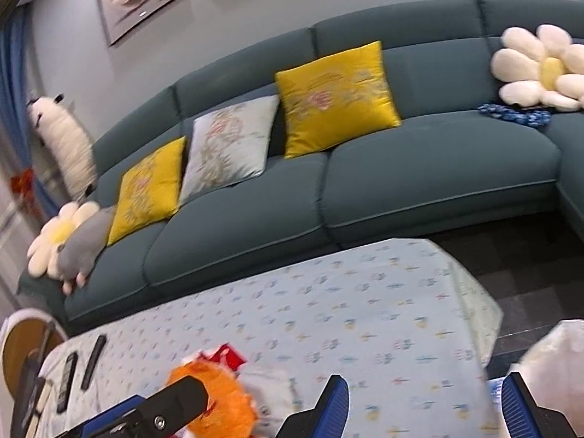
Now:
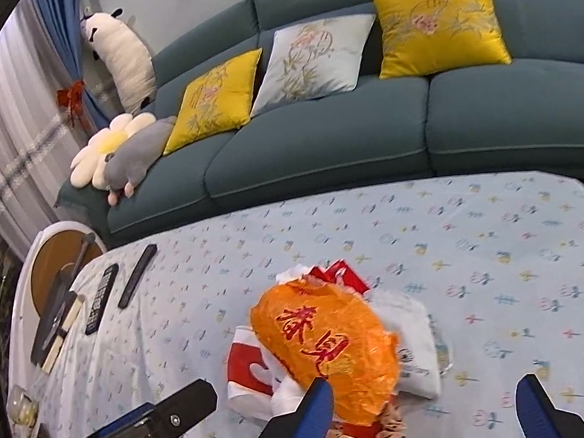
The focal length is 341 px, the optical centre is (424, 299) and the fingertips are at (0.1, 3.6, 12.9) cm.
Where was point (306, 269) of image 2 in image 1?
[199, 353]
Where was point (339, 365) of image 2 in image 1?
[213, 418]
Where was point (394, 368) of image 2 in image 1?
[250, 419]
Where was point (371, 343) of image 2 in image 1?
[232, 402]
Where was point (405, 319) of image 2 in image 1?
[266, 384]
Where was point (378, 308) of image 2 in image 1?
[244, 377]
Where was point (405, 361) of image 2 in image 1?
[265, 414]
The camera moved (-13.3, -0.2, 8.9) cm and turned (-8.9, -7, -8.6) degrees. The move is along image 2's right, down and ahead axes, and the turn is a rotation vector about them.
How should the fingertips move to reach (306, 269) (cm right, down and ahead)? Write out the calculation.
Match in image 1: (199, 353)
Lens distortion: too large to triangulate
Estimated depth: about 34.2 cm
Right of the camera: about -12.5 cm
Down from the camera: about -3.2 cm
From the fingertips = (right, down, depth) - fingertips = (-12.5, -3.2, 34.2) - (0.1, 3.6, 12.9) = (-12.6, -6.8, 21.3) cm
Is that point where the fingertips would close? no
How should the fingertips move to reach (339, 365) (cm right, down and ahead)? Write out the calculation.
Match in image 1: (213, 418)
Lens distortion: too large to triangulate
Estimated depth: about 23.6 cm
Right of the camera: about -6.1 cm
Down from the camera: about 4.7 cm
From the fingertips = (right, down, depth) - fingertips = (-6.1, 4.7, 23.6) - (0.1, 3.6, 12.9) = (-6.2, 1.1, 10.7) cm
Is that point where the fingertips would close? no
